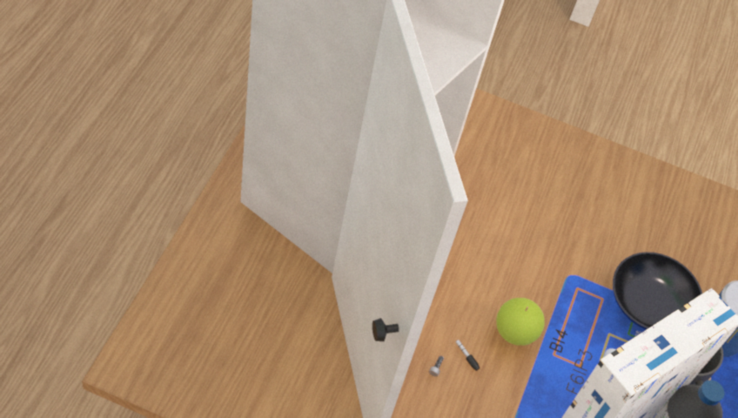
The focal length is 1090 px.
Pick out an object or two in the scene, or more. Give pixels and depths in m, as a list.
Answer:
- plug (468, 356): 1.582 m

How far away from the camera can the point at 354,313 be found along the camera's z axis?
1499 mm

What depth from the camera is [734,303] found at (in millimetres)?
1573

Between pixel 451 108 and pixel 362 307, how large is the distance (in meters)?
0.39

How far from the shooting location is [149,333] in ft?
5.08

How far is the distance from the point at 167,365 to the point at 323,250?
0.28 meters

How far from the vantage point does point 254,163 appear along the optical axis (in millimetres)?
1592

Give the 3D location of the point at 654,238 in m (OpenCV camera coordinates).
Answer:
(0.462, 0.047, 1.762)

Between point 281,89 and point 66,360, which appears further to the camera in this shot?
point 66,360

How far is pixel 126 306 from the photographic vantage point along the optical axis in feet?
7.95

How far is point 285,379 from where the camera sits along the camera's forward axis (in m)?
1.53

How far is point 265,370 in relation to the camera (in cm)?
153.9

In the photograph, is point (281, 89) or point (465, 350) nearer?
point (281, 89)

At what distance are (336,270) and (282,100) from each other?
0.944 ft

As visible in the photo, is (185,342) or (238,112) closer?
(185,342)

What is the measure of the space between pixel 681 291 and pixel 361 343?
21.38 inches

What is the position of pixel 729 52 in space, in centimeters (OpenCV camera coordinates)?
(103.7, -44.9, 313.7)

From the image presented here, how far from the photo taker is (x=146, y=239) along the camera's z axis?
2.53 m
